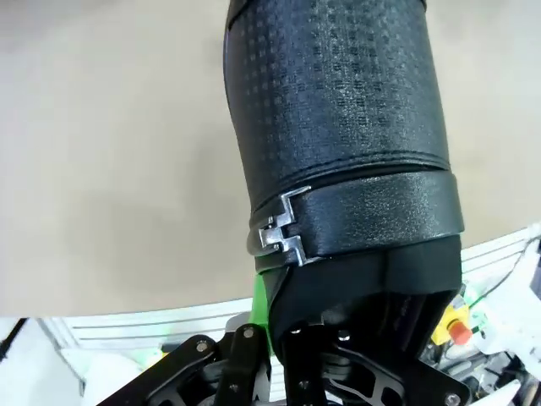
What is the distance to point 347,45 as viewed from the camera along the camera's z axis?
81mm

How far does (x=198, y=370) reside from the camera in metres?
0.092

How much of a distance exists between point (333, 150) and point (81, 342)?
0.626 m

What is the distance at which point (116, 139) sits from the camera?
8.50 inches

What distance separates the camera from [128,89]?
0.658ft

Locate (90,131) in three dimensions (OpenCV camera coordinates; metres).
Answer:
(-0.147, -0.061, 0.210)

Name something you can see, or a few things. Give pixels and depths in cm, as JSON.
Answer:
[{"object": "shoe", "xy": [338, 126], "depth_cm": 8.4}]

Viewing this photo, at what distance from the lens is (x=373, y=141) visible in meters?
0.083

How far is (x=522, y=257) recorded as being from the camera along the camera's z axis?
51.4cm

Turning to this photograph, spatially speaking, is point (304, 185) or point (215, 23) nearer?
point (304, 185)

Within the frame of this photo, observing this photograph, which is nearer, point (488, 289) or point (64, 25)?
point (64, 25)

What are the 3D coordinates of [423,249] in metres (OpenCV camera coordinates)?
(0.044, 0.012, 0.082)

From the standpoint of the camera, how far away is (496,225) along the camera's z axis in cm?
29.8

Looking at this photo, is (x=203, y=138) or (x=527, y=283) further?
(x=527, y=283)

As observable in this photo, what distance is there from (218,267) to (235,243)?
31 mm

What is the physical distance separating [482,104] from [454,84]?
42 mm

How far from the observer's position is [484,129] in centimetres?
24.5

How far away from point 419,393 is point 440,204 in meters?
0.057
